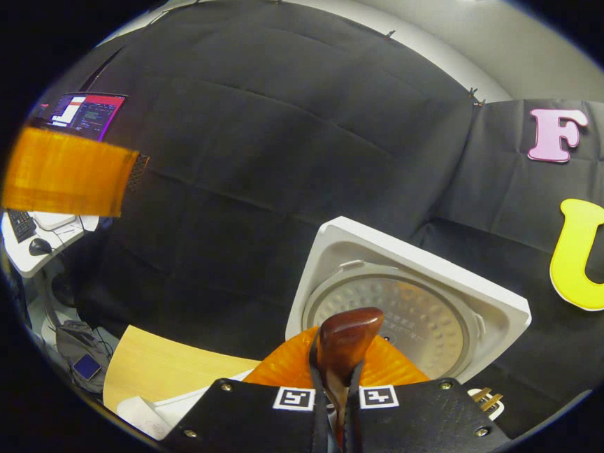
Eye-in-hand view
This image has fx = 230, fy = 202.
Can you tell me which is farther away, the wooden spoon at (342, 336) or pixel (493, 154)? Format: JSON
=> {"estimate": "pixel (493, 154)"}
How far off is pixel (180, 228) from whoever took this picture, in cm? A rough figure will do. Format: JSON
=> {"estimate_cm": 74}
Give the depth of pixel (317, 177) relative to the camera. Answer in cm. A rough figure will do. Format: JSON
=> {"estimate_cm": 80}
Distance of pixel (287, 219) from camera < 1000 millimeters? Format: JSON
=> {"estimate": true}
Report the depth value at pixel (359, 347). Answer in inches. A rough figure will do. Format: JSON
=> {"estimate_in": 3}
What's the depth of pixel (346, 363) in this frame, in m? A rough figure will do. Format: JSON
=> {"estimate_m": 0.08}
